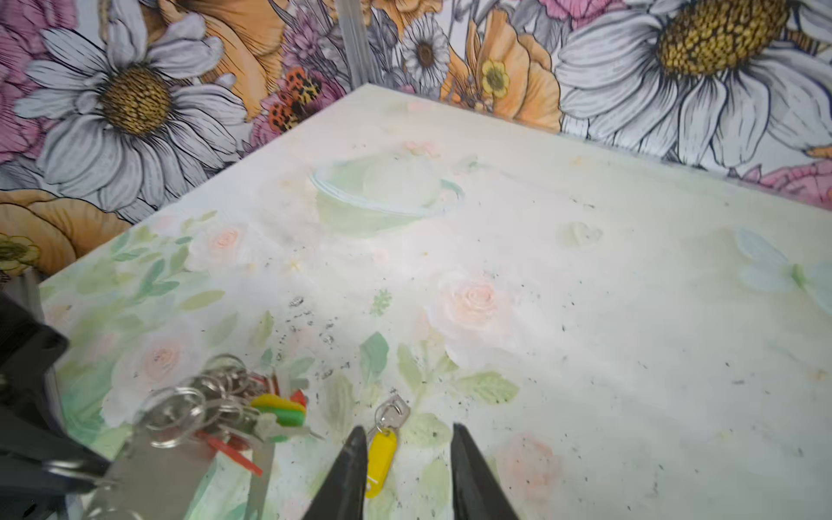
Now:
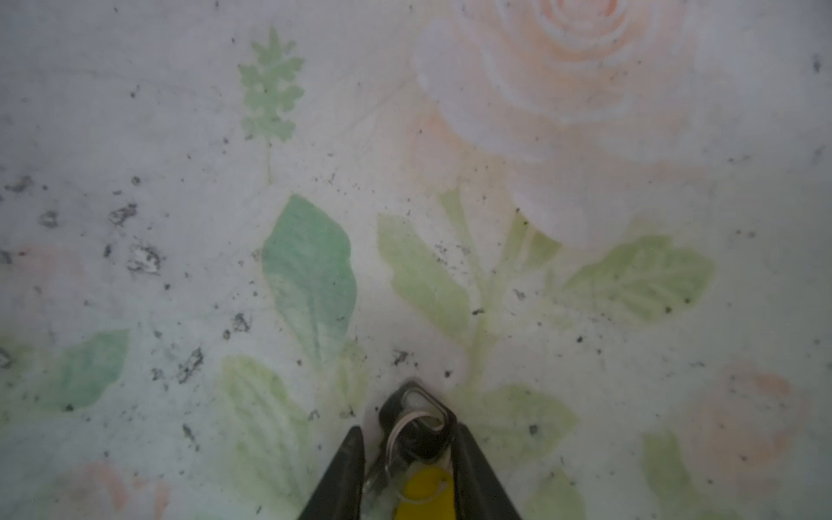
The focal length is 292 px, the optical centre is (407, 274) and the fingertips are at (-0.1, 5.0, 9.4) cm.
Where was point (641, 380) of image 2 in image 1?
[482, 427]
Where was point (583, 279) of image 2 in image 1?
[465, 380]
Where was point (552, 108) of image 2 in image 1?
[462, 323]
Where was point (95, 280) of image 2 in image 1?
[313, 342]
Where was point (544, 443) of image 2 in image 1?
[437, 442]
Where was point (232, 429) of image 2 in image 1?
[330, 399]
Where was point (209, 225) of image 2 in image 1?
[350, 334]
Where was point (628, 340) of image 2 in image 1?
[479, 409]
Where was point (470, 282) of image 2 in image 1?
[423, 371]
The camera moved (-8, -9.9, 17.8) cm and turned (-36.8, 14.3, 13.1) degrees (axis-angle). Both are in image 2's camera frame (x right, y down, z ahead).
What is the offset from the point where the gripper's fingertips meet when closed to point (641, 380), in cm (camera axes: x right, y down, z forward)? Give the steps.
Match in image 1: (482, 427)
Lens distortion: small
Corrected for the turn = (482, 427) rotated by (36.8, -14.3, -13.1) degrees = (411, 216)
Shift in x = 411 - 641 = -230 px
Pixels from centre = 411 - 407 = 4 px
Depth = (focal length * move right - pixels from centre * move ahead) / shift = (292 * (-8) - 4 * 17.8) / (-230) = (-2336 - 71.2) / (-230) = -2407.2 / (-230) = 10.5 cm
Right of the camera ≈ 8.4 cm
Down from the camera ≈ 3.6 cm
From the fingertips = (right, down, depth) - fingertips = (8.4, 3.6, 10.5) - (-0.1, 5.0, 9.4) = (8.5, -1.4, 1.1) cm
Is that point where the fingertips would close? no
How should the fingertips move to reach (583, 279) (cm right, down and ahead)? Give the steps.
Match in image 1: (465, 380)
Lens distortion: small
Corrected for the turn = (465, 380) rotated by (36.8, -14.3, -13.1) degrees = (389, 179)
Shift in x = 389 - 583 = -194 px
Pixels from centre = 389 - 407 = -18 px
Depth = (focal length * move right - pixels from centre * move ahead) / shift = (292 * (-8) - (-18) * 17.8) / (-194) = (-2336 - (-320.4)) / (-194) = -2015.6 / (-194) = 10.4 cm
Right of the camera = (x - centre x) * depth / focal length = (583 - 407) * 10.4 / 292 = 6.3 cm
Down from the camera = (y - centre y) * depth / focal length = (279 - 274) * 10.4 / 292 = 0.2 cm
From the fingertips = (right, down, depth) - fingertips = (6.3, 0.2, 10.4) - (-0.1, 5.0, 9.4) = (6.4, -4.8, 1.0) cm
Is that point where the fingertips would close? no
